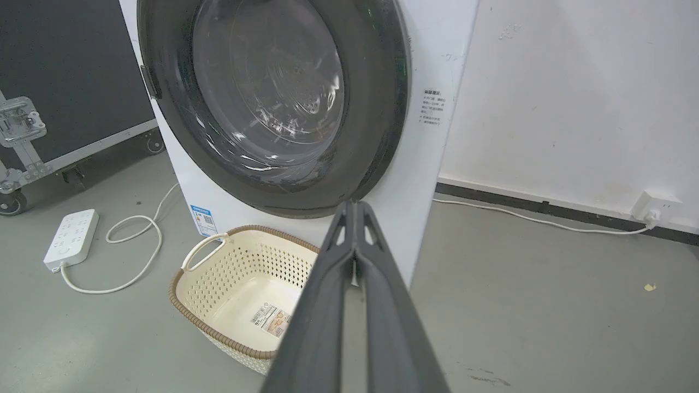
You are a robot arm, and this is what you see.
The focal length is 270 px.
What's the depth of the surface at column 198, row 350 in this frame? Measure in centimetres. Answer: 54.3 centimetres
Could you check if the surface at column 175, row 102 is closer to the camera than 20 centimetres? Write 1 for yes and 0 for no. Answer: 0
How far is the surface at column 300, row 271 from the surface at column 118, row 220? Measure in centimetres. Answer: 71.6 centimetres
